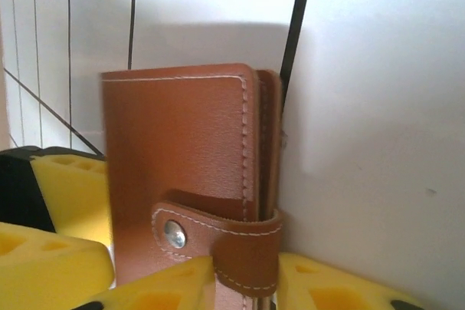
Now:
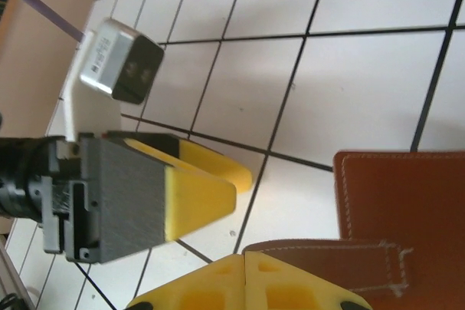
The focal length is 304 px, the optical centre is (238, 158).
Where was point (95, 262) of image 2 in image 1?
moved
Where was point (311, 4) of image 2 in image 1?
out of view
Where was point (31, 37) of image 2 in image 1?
out of view
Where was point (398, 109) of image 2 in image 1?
out of view
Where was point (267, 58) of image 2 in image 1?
[218, 43]
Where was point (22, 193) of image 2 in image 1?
out of view
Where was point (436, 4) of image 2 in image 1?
out of view
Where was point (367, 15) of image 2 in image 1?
out of view
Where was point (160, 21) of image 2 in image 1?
out of view
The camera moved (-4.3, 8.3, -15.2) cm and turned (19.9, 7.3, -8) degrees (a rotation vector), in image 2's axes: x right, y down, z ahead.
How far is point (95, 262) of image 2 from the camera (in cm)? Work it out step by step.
Match in image 1: it moved, so can't triangulate
Estimated depth: about 14.5 cm
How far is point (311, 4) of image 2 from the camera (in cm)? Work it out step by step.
Match in image 1: out of view, so can't triangulate
Estimated depth: about 24.8 cm
